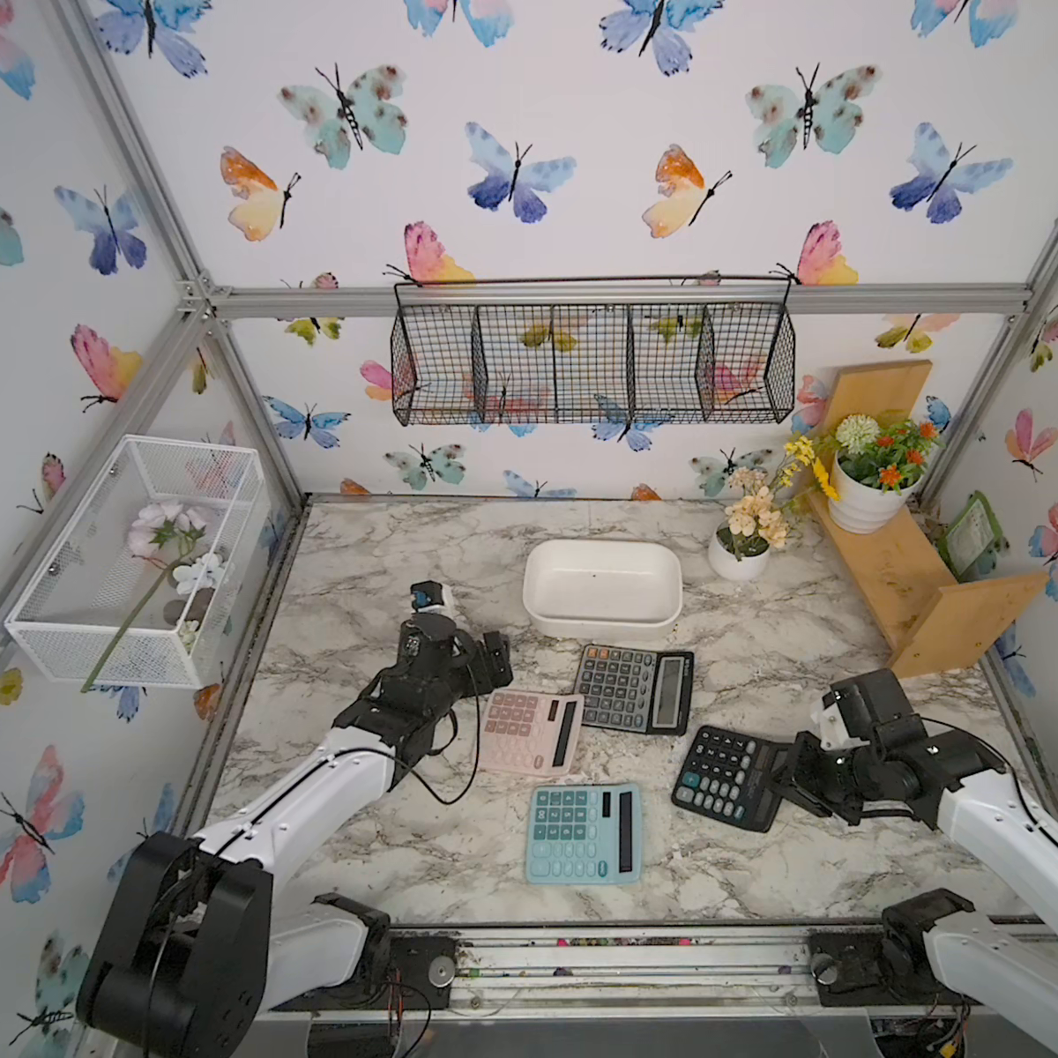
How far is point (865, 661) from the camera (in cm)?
101.8
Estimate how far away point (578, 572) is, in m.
1.121
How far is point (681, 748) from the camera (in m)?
0.931
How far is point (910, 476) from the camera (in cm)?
98.7
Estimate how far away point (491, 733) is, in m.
0.924
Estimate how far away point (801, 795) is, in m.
0.733
